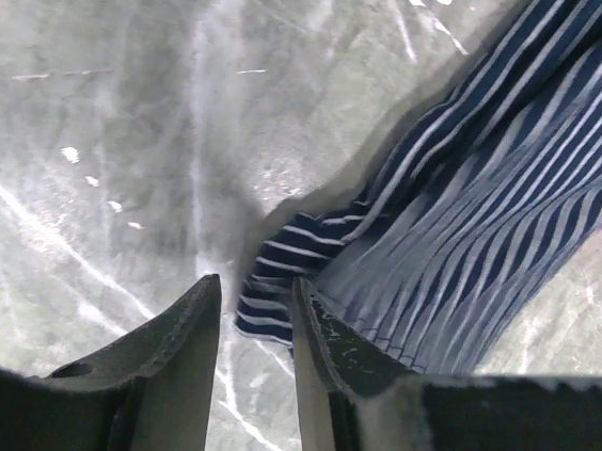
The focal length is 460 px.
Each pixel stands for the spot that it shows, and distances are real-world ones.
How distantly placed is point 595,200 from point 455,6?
3.77 inches

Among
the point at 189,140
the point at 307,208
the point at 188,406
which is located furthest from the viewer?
the point at 307,208

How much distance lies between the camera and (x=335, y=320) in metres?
0.103

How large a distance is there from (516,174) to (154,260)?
132 mm

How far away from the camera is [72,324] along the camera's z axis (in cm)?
15.6

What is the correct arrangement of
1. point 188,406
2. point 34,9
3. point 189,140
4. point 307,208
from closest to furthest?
1. point 188,406
2. point 34,9
3. point 189,140
4. point 307,208

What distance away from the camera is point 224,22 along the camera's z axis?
134 mm

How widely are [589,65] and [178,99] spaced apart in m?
0.134

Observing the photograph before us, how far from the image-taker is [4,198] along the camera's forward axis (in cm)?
13.4

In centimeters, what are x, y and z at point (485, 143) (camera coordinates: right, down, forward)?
(6.4, -2.8, 16.4)

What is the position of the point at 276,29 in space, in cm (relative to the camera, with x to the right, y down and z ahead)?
(-0.7, -5.9, 13.9)

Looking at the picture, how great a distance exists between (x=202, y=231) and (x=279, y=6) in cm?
7.5

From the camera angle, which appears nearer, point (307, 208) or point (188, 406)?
point (188, 406)

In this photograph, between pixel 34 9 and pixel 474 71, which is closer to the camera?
pixel 34 9

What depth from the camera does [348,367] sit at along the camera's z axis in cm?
7.8

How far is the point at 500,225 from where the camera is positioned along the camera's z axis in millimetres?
181

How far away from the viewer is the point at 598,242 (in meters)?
0.215

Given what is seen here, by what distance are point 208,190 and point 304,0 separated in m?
0.065

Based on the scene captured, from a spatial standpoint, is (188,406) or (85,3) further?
(85,3)

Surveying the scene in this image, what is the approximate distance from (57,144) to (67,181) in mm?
12

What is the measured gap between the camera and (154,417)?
7.0cm

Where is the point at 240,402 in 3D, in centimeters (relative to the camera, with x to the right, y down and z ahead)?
(-2.5, 7.4, 19.1)

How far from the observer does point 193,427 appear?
0.105 meters
